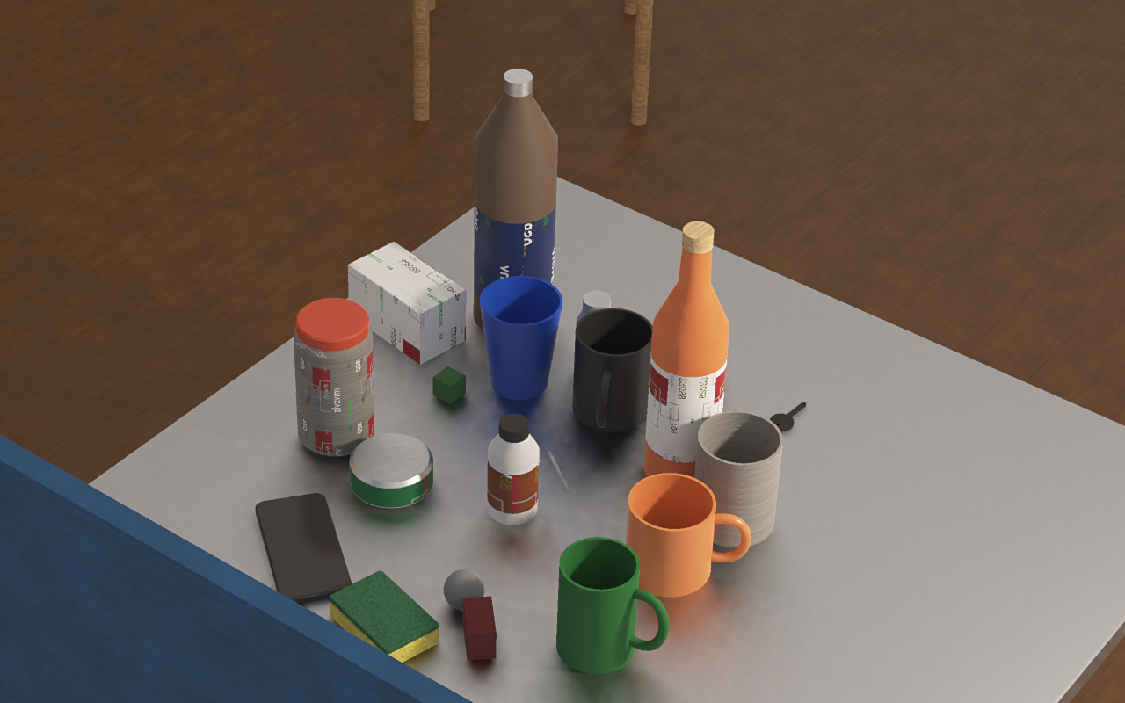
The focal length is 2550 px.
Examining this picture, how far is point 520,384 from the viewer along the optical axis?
8.884 ft

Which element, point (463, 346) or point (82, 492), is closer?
point (82, 492)

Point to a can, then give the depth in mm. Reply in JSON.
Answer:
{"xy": [391, 470], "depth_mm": 2574}

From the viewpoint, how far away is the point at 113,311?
4.002m

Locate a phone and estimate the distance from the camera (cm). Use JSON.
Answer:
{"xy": [302, 547], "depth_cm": 252.0}

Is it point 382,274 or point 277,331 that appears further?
point 277,331

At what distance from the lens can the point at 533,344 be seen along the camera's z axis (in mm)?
2669

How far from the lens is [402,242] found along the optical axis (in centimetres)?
417.0

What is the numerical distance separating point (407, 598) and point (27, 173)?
2.074m

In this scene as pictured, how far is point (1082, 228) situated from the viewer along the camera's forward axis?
4.259m

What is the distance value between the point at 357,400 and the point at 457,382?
14.6cm

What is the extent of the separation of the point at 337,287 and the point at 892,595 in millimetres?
1741

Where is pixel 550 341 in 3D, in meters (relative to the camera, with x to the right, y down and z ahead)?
(-0.012, -0.011, 2.685)

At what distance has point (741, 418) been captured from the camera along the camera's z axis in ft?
8.374

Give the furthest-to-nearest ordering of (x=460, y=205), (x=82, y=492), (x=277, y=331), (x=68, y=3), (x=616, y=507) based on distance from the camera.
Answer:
(x=68, y=3)
(x=460, y=205)
(x=277, y=331)
(x=616, y=507)
(x=82, y=492)

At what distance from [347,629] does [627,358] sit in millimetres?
423

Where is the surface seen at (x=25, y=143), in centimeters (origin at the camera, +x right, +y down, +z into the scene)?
(-91.7, -35.5, 436.8)

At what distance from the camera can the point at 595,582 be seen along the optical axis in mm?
2430

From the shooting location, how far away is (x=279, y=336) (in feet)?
13.007
